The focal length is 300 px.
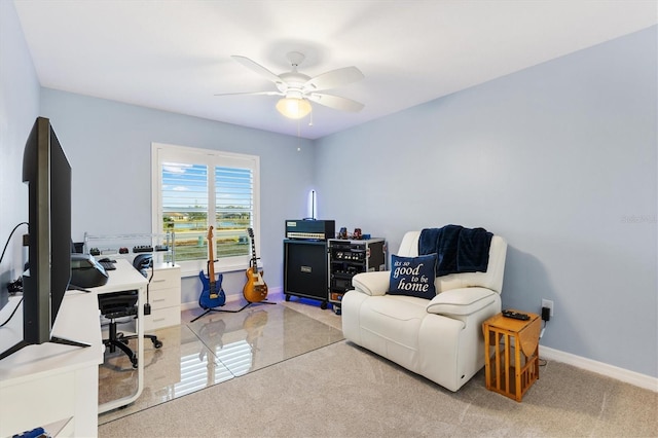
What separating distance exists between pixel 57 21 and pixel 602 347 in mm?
4309

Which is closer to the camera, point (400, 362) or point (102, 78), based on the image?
point (400, 362)

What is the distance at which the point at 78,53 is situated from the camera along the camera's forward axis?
2.30 meters

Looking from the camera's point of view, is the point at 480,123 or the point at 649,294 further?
the point at 480,123

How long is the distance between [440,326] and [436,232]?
1058mm

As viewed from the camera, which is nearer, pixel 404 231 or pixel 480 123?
pixel 480 123

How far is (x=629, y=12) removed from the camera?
186cm

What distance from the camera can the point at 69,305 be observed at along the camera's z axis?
4.69 feet

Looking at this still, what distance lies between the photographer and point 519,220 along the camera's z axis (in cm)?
262

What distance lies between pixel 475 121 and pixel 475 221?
95 centimetres

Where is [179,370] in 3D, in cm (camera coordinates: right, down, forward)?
(-113, 114, 229)

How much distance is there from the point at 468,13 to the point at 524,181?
1.44m

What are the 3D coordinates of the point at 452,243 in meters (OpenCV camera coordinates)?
(1.09, 0.21, 2.68)

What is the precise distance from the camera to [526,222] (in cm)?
258

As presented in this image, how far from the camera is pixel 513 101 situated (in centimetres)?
264

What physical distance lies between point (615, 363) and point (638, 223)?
998mm

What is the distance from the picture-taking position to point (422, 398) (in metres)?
1.94

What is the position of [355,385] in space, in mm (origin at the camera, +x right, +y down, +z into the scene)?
(181, 1145, 2096)

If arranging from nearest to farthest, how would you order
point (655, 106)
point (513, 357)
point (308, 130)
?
point (655, 106) → point (513, 357) → point (308, 130)

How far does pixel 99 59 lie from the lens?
2.38 m

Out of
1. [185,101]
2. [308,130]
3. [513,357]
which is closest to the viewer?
[513,357]

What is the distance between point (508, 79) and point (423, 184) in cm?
121

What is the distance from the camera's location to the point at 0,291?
4.89ft
